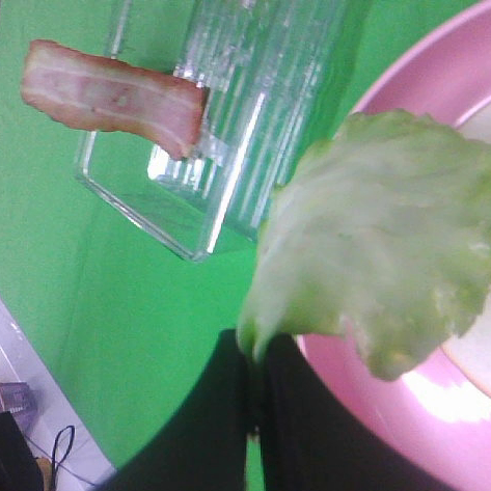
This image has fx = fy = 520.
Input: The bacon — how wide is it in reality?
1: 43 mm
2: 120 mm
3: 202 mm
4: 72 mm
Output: 1
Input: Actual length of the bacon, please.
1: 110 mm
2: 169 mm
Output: 1
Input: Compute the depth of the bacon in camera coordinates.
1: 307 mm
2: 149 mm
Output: 1
